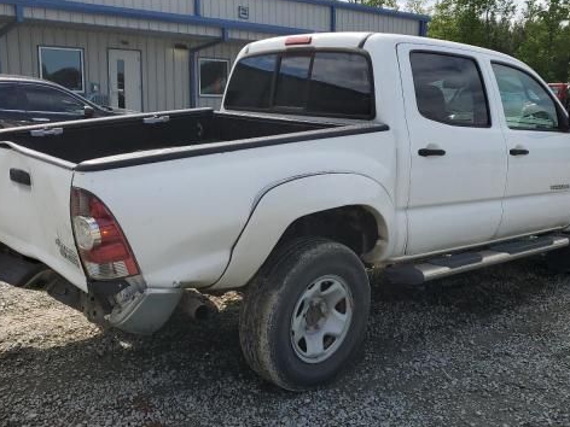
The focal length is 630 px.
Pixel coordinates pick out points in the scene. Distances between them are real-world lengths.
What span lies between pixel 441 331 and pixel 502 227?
3.02 ft

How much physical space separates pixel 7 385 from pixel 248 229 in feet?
5.58

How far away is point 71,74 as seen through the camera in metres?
15.8

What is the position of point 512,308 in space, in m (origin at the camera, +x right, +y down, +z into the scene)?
(1.83, 0.76, 5.01)

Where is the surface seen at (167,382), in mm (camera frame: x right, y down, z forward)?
(-685, 989, 3661)

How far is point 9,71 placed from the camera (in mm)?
14734

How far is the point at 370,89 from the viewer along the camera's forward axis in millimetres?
4001

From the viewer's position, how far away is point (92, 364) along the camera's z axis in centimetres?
389

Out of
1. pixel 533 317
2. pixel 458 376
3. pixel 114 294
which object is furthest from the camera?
pixel 533 317

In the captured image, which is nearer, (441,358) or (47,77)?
(441,358)

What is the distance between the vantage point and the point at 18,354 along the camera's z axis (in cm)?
399

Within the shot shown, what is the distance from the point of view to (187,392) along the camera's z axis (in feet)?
11.6

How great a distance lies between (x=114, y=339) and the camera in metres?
4.23

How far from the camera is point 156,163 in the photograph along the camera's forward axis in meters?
2.88

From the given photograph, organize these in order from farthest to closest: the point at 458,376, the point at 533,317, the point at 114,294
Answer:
1. the point at 533,317
2. the point at 458,376
3. the point at 114,294

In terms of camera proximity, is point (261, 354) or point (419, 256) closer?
point (261, 354)

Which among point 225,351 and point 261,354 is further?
point 225,351

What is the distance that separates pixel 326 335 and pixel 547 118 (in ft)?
9.48

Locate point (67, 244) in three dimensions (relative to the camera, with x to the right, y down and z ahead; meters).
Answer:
(-1.03, 0.15, 3.00)

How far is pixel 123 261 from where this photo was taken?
2.88 m

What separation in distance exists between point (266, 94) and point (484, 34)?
1395 inches

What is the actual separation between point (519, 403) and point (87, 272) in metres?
2.43

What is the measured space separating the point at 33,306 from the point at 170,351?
1.38 meters
